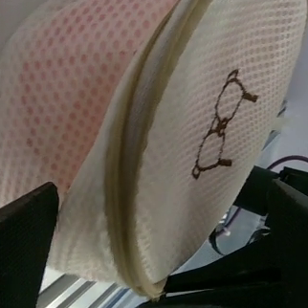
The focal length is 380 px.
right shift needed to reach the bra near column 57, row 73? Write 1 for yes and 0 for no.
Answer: 0
